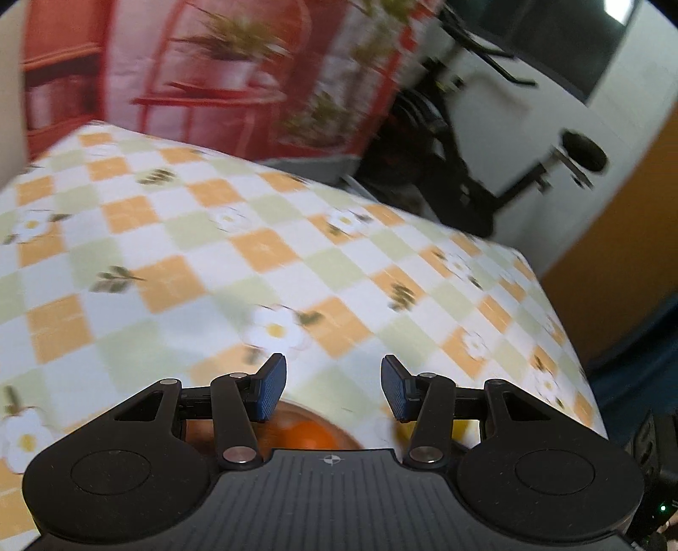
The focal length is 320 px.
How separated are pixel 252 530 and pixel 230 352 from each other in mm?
203

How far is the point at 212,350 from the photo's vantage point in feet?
0.744

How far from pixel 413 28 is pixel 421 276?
1.050 m

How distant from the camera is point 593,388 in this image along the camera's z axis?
673mm

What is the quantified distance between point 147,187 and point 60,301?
0.179 m

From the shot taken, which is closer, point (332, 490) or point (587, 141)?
point (332, 490)

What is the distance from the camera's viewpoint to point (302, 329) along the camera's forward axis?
0.888ft

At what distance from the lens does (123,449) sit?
0.053 metres

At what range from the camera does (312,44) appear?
71.7 cm

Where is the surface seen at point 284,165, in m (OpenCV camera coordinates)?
(-0.170, -0.429, 1.059)

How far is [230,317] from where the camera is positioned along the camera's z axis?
25.1 cm

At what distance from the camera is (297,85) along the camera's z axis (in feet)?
2.678

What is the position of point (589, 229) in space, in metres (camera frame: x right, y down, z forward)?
(0.685, -0.153, 0.628)

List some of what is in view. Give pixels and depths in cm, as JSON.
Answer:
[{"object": "orange", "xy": [309, 436], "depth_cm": 17.6}]

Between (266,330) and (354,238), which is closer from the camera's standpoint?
(266,330)

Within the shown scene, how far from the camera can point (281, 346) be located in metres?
0.252

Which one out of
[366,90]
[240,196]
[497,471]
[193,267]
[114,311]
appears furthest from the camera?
[366,90]

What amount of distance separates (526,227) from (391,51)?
945 millimetres
